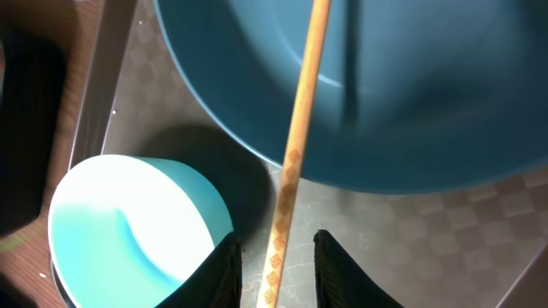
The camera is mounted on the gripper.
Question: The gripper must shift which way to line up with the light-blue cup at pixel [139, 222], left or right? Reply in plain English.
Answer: For alignment with the light-blue cup at pixel [139, 222], the direction of travel is left.

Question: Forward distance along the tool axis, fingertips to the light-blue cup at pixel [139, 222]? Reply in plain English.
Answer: The forward offset of the light-blue cup at pixel [139, 222] from the gripper's fingertips along the approach axis is 10 centimeters.

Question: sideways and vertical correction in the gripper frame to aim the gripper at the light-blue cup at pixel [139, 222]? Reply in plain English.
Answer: The alignment correction needed for the light-blue cup at pixel [139, 222] in the end effector's frame is 10 centimeters left and 6 centimeters down.

